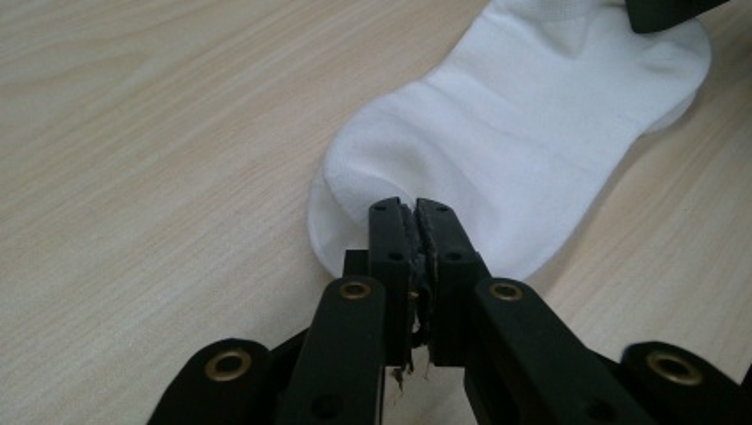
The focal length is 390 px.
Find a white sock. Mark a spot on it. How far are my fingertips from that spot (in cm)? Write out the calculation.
Where the fingertips would meet: at (409, 238), depth: about 11.4 cm
White sock: at (499, 139), depth: about 14.7 cm
Ahead = object depth - fingertip depth = 14.7 - 11.4 = 3.3 cm
Right of the fingertips: about 3.7 cm
Down from the fingertips: about -3.6 cm
Straight-line distance = sqrt(ahead^2 + right^2 + down^2) = sqrt(3.3^2 + 3.7^2 + (-3.6)^2) = 6.1 cm
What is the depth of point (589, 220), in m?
0.14
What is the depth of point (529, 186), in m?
0.13
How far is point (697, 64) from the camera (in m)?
0.17
